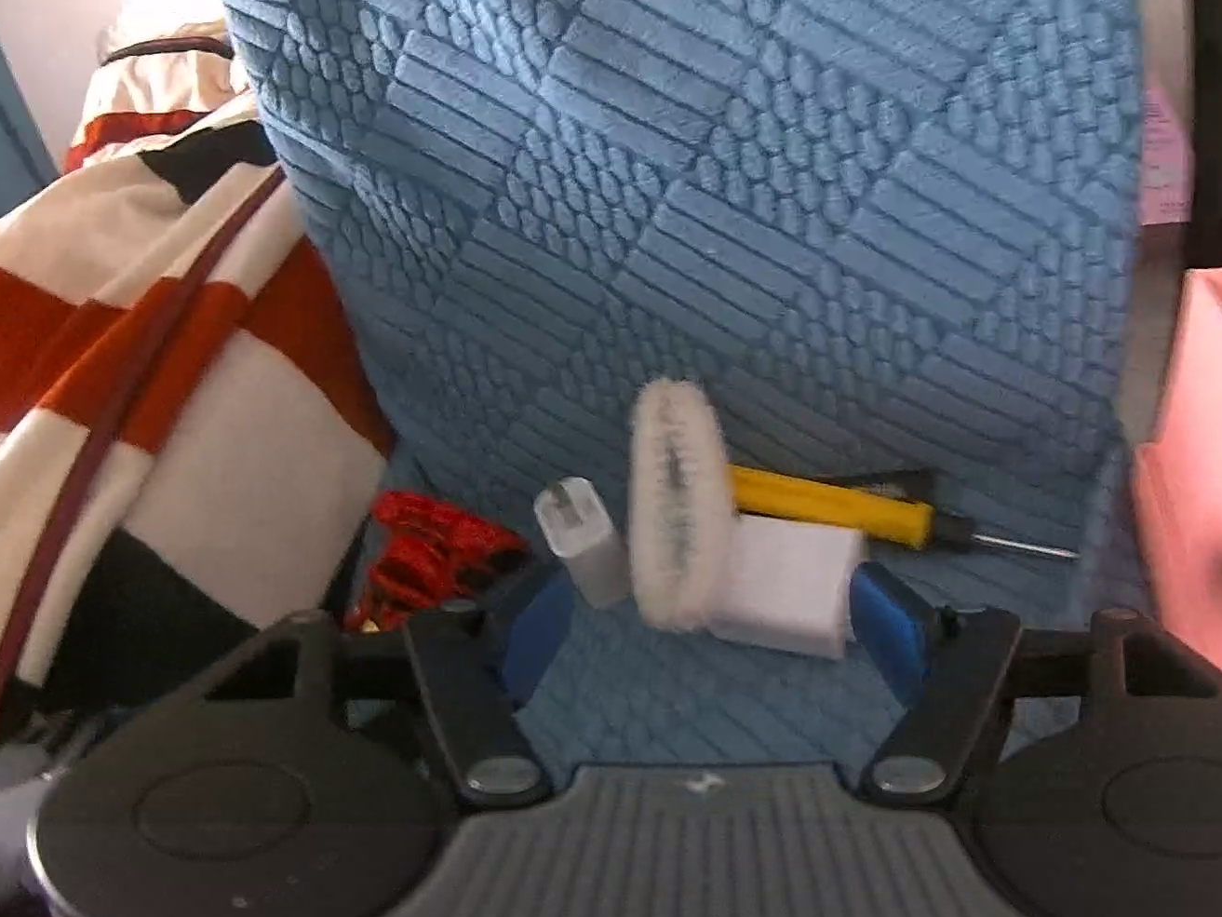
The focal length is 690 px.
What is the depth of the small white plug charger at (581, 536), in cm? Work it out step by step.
True size ≈ 6.5 cm
Edge pixels: (553, 483), (617, 603)
Size in pixels = √((617 − 553)² + (603 − 483)²) = 136 px
Depth = focal length × true size ÷ size in pixels = 690 × 6.5 ÷ 136 = 33.0 cm
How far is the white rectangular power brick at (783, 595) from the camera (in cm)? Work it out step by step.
True size ≈ 5.4 cm
Edge pixels: (775, 648), (796, 522)
Size in pixels = √((796 − 775)² + (648 − 522)²) = 128 px
Depth = focal length × true size ÷ size in pixels = 690 × 5.4 ÷ 128 = 29.1 cm
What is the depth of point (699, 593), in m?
0.270
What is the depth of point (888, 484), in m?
0.318
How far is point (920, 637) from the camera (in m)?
0.090
